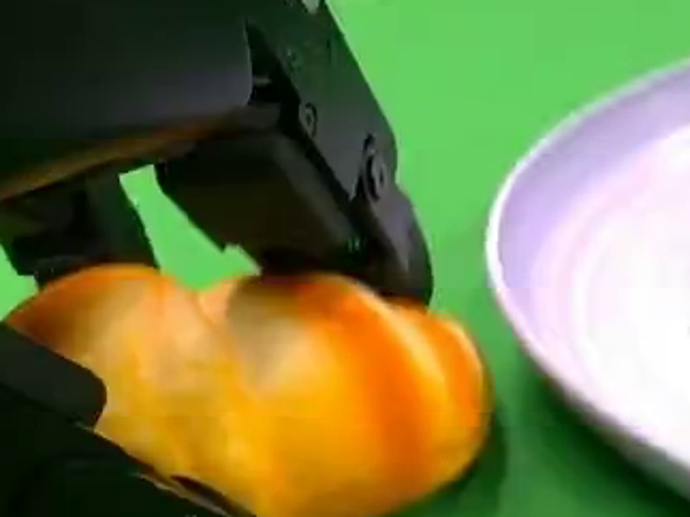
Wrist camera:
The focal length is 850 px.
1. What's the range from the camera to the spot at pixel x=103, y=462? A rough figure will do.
approximately 10 centimeters
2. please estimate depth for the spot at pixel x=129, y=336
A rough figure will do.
approximately 12 centimeters
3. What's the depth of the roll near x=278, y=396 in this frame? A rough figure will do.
approximately 13 centimeters
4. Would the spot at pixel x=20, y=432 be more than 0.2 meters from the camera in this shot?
no
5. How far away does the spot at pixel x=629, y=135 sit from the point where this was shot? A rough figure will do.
approximately 21 centimeters
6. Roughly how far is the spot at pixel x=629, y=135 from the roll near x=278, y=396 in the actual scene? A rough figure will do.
approximately 13 centimeters
